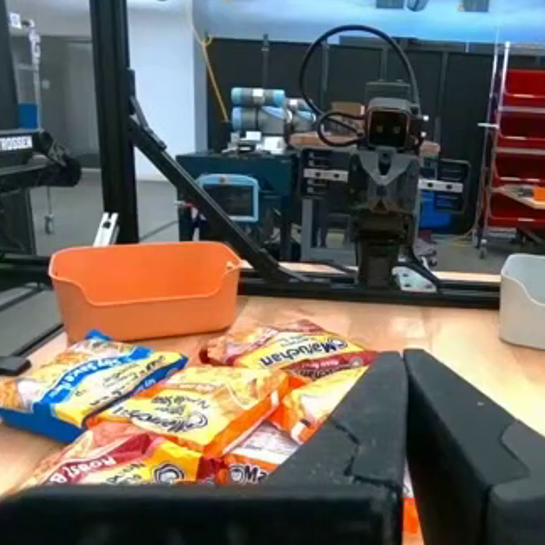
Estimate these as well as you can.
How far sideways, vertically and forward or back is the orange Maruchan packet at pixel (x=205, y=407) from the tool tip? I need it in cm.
To get to the orange Maruchan packet at pixel (x=205, y=407): 11.0 cm to the left, 16.7 cm down and 23.6 cm forward.
